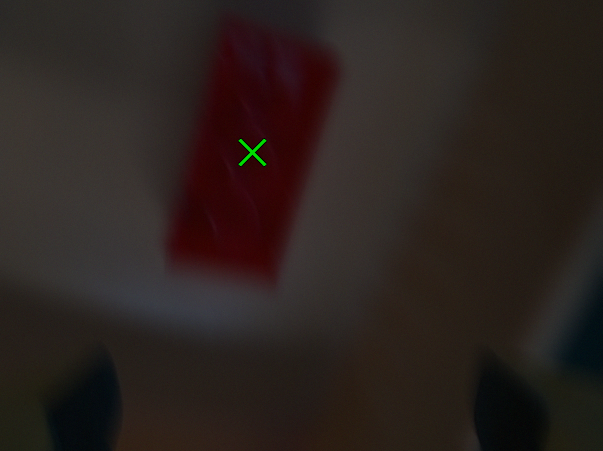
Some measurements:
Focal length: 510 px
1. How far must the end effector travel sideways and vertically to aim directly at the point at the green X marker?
Left by 1.1 cm; up by 2.4 cm.
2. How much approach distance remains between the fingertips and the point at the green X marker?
5.3 cm.
